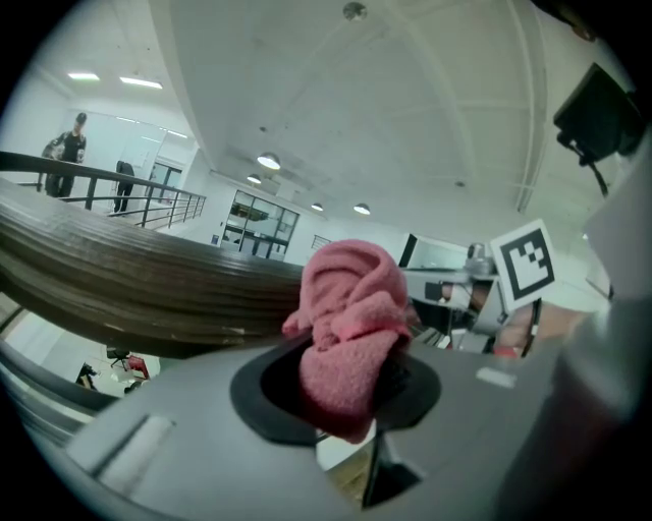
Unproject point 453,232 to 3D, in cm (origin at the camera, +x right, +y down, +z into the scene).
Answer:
(337.9, -55.1, 336.0)

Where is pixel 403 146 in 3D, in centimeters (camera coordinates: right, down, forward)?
(175.7, -244.9, 284.0)

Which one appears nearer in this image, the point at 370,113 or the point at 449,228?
the point at 370,113

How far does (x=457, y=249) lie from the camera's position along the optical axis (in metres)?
4.294

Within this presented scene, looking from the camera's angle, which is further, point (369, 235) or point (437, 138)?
point (369, 235)

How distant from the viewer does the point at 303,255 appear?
8823 mm

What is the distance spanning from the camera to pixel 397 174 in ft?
13.093

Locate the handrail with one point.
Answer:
(133, 285)

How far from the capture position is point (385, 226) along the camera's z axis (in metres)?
5.463

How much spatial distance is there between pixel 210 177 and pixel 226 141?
1.690 metres

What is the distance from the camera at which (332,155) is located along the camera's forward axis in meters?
4.208

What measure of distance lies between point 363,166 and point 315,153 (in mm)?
1572

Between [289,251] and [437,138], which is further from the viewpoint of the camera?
[289,251]

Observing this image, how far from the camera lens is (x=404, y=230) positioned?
15.173 ft

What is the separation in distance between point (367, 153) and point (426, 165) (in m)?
1.566

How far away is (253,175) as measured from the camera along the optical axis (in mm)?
4832

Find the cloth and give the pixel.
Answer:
(350, 327)

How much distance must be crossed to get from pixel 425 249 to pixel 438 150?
146.36 inches

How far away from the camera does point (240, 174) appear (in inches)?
225.24
